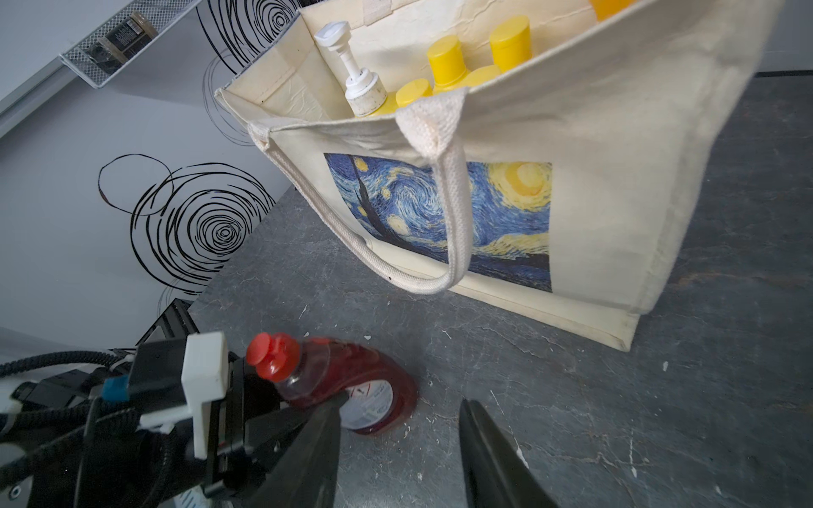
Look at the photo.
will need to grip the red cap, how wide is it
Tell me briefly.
That'd be about 3.4 cm.
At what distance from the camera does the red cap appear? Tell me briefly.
Roughly 19.5 cm.
